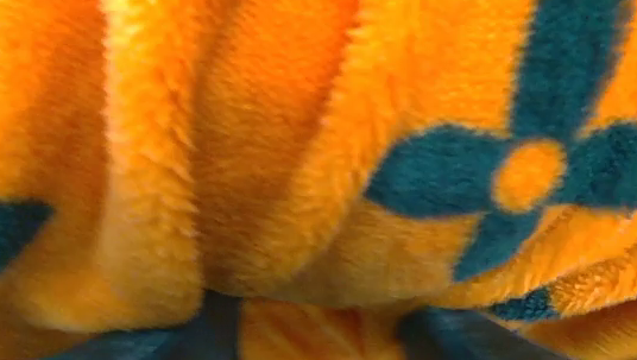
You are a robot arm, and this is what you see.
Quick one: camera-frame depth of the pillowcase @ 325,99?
0.08 meters
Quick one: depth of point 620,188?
0.09 meters
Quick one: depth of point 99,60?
0.07 meters
